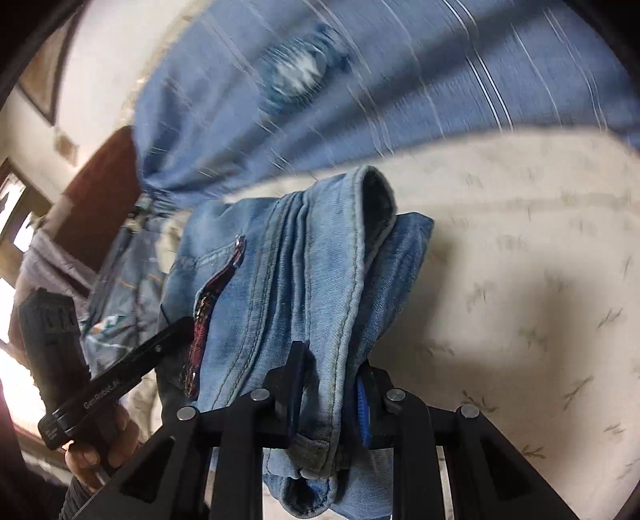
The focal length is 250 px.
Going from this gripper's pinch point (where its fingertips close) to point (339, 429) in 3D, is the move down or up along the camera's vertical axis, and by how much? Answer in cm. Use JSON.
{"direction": "down", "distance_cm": 2.5}

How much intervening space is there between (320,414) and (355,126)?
32.7 cm

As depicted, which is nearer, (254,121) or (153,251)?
(254,121)

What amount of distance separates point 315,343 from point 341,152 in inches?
11.54

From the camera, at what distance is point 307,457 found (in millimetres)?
84

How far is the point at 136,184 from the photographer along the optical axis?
706 mm

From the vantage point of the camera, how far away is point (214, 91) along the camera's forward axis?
0.320 meters

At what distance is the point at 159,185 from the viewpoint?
0.453 meters

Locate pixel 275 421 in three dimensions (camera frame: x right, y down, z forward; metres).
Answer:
(-0.016, 0.047, 0.071)

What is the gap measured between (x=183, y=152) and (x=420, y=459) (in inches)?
24.33

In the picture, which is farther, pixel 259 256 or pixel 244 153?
pixel 244 153

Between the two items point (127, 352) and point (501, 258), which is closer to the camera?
point (501, 258)

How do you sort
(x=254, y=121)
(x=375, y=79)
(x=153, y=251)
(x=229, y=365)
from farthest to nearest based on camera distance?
1. (x=153, y=251)
2. (x=254, y=121)
3. (x=375, y=79)
4. (x=229, y=365)

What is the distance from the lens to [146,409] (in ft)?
1.031

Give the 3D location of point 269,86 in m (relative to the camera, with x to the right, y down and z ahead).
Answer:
(-0.084, -0.301, 0.285)

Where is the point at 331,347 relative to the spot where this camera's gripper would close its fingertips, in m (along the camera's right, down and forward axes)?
(0.002, -0.009, -0.029)

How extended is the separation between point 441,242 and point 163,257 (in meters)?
0.459

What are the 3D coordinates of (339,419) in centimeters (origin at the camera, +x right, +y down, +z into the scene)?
(0.7, 5.7, 9.0)

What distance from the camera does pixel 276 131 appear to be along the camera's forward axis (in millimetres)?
320

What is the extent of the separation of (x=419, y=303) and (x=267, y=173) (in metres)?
0.328

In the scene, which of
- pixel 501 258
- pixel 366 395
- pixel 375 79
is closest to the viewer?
pixel 366 395

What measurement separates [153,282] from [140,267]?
0.283ft

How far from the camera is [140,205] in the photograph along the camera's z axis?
52.0cm

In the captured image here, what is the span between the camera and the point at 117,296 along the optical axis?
0.407 metres

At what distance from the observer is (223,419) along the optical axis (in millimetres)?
71

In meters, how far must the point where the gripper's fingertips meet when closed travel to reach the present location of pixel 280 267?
0.051

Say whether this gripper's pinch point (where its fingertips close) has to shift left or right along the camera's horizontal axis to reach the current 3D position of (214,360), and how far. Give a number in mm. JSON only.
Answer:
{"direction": "left", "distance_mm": 68}
